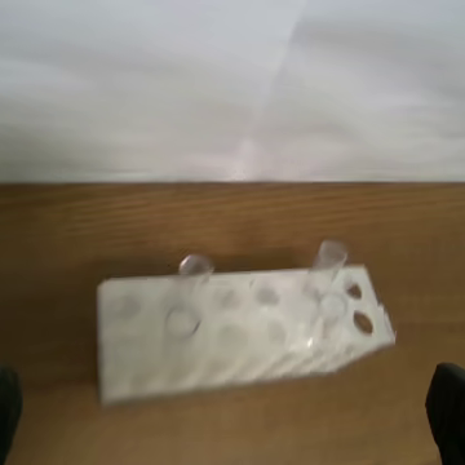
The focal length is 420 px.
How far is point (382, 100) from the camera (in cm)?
36.0
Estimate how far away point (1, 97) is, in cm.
29.1
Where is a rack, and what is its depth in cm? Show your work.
Location: (230, 339)
Opposite edges: (100, 342), (387, 313)
Span in pixels = √((387 − 100)² + (342 − 313)²) = 288 px
True span ≈ 18.5 cm
Depth = focal length × true span ÷ span in pixels = 420 × 18.5 ÷ 288 = 27.0 cm
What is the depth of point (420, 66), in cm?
33.4
